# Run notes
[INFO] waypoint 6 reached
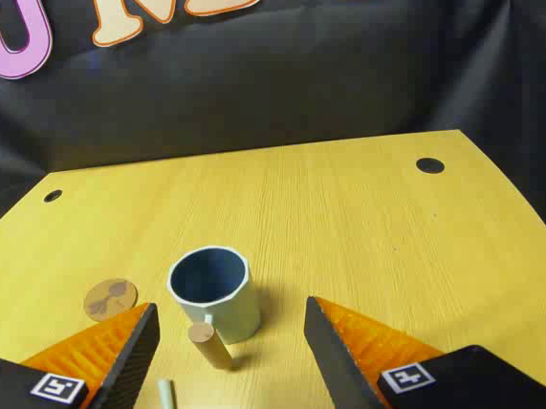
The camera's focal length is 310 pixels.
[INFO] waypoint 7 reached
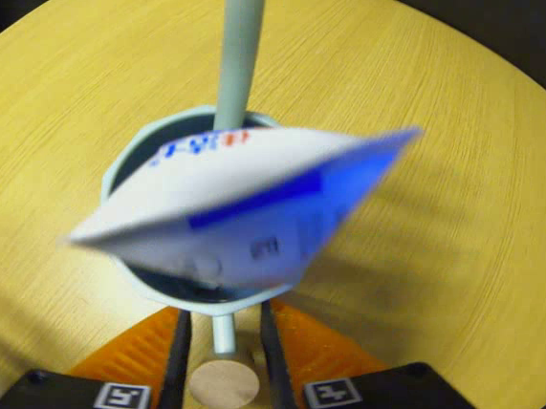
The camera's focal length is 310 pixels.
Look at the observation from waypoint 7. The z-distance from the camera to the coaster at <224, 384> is 10.4 centimeters.
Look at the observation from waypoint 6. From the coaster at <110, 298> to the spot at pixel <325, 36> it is 64.4 centimeters.
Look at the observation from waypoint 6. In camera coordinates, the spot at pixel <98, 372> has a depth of 7.6 centimeters.
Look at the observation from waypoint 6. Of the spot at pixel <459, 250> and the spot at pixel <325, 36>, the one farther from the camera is the spot at pixel <325, 36>.
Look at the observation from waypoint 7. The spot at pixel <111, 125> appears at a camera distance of 23.6 centimeters.
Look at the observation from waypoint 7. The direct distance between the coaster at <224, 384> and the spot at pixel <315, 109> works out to 24.1 centimeters.
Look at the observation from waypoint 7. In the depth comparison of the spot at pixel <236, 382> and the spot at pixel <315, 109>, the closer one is the spot at pixel <236, 382>.
